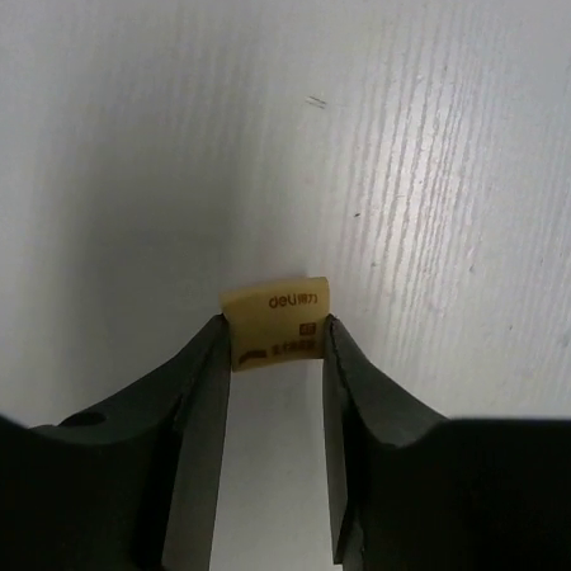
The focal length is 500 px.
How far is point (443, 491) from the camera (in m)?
0.035
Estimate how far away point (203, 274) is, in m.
0.173
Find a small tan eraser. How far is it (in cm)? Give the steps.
Pixel: (277, 321)
Edge pixels: (272, 282), (285, 361)
Apparent size = √((285 - 272)² + (361 - 282)²) = 80 px
Physical size ≈ 2.3 cm
Distance from the camera = focal length · physical size / apparent size = 500 · 2.3 / 80 = 14.4 cm
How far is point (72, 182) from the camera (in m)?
0.167
